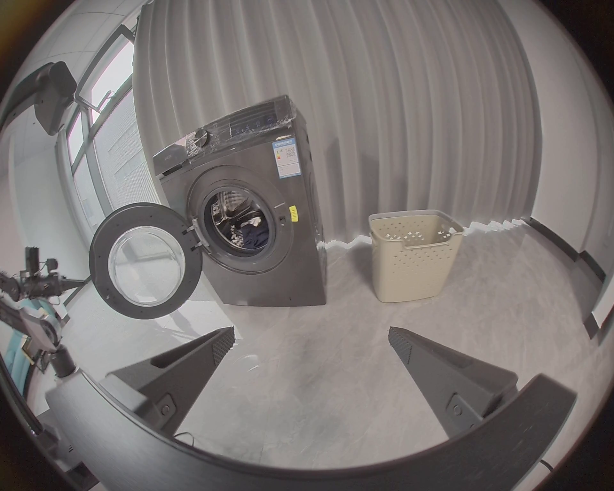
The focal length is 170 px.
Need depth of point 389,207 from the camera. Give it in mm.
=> roughly 1054 millimetres
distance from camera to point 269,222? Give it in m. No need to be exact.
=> roughly 0.57 metres
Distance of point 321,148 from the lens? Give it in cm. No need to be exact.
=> roughly 91 centimetres
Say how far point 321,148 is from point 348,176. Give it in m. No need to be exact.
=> roughly 0.25 metres
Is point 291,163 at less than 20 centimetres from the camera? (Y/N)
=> N
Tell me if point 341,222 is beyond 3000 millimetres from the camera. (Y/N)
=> N
